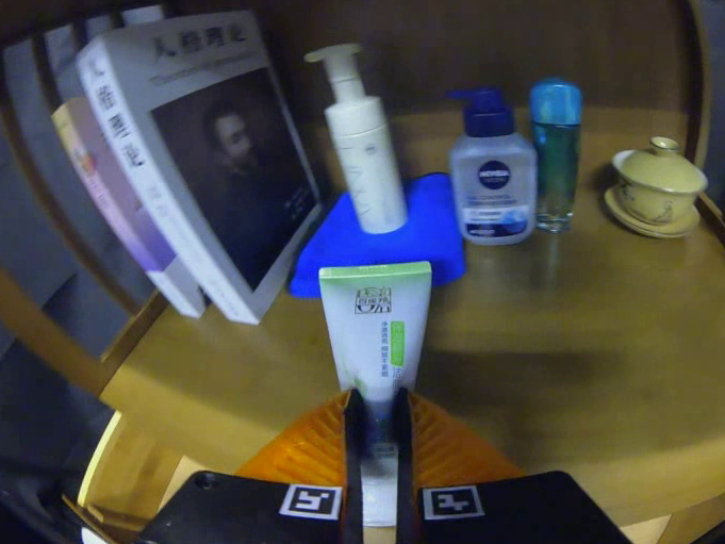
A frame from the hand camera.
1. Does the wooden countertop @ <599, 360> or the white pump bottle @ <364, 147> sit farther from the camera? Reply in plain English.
Out of the wooden countertop @ <599, 360> and the white pump bottle @ <364, 147>, the one further from the camera is the white pump bottle.
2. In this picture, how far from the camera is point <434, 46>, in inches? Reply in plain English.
The camera is separated from point <434, 46> by 9.7 inches.
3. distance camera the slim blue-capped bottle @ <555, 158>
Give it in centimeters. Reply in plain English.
In camera coordinates, the slim blue-capped bottle @ <555, 158> has a depth of 20.3 centimeters.
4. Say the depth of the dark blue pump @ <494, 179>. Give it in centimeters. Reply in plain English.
The depth of the dark blue pump @ <494, 179> is 21.9 centimeters.
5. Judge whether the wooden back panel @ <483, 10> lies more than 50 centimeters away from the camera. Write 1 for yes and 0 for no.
0
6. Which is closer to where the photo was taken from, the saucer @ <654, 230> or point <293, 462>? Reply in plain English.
Weighing the saucer @ <654, 230> against point <293, 462> for camera distance, the nearer is point <293, 462>.
